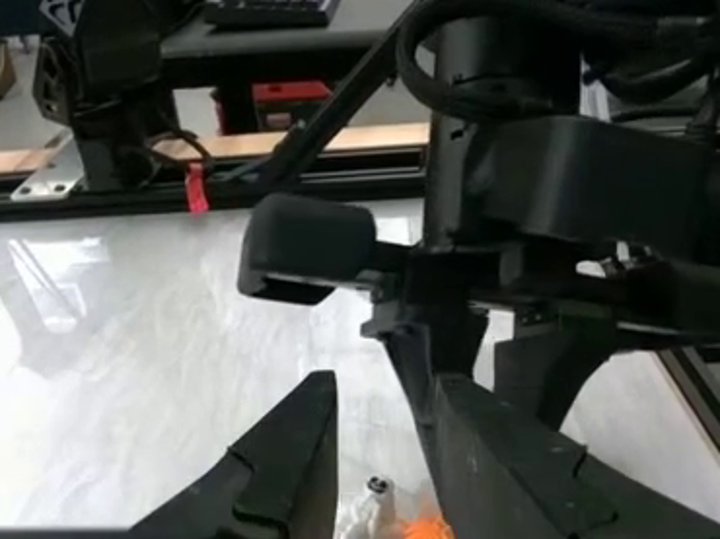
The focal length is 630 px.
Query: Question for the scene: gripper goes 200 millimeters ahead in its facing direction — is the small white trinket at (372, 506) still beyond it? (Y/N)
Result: N
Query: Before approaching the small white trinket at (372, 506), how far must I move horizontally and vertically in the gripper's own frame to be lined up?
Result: 7 millimeters right, then 118 millimeters down
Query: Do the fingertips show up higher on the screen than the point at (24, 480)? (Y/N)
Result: Y
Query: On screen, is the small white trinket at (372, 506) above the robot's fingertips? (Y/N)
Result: N
